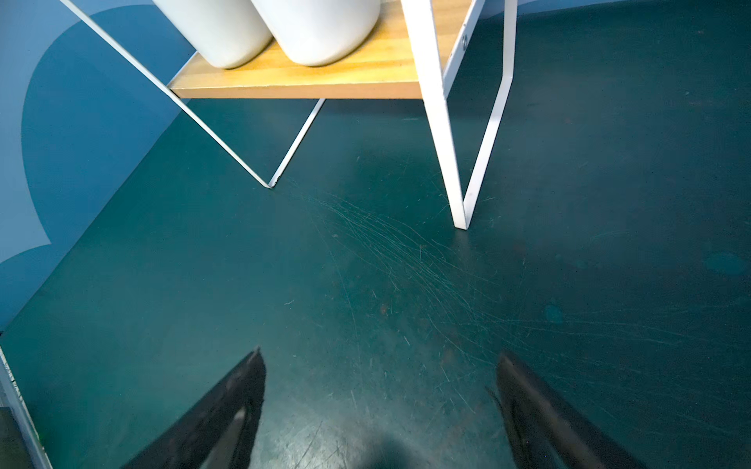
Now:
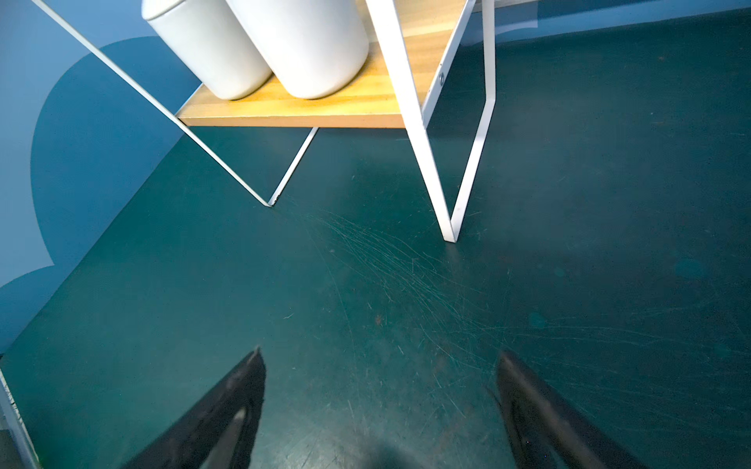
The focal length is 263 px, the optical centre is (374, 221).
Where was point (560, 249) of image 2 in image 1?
[580, 239]
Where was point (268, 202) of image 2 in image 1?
[268, 183]
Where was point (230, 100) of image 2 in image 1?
[226, 69]
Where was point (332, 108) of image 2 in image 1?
[338, 76]
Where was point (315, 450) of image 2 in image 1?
[317, 440]
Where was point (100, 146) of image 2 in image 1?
[93, 121]
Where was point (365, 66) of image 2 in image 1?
[376, 29]
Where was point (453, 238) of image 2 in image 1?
[465, 225]
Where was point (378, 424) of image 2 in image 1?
[382, 416]
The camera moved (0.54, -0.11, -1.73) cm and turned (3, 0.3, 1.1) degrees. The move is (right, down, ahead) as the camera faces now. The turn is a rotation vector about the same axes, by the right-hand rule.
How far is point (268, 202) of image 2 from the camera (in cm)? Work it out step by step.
Same point in image 1: (268, 183)
Lens distortion: small
Corrected for the turn = (268, 183) rotated by (-3, -0.3, -1.1) degrees = (266, 199)
Shift in y = 199 - 202 = -3 px, too small to triangulate
Estimated depth ≈ 42.8 cm
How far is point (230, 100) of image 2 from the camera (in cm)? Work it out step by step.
Same point in image 1: (226, 69)
Lens distortion: small, but non-square pixels can throw off triangulation
Estimated depth ≈ 27.4 cm
